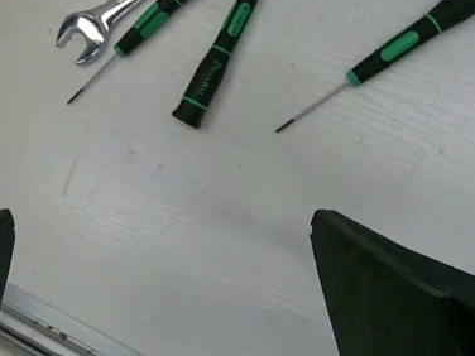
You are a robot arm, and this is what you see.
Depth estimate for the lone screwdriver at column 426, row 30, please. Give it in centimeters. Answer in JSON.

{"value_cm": 25.7}

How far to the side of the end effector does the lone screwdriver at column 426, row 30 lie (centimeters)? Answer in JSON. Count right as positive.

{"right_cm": 13.9}

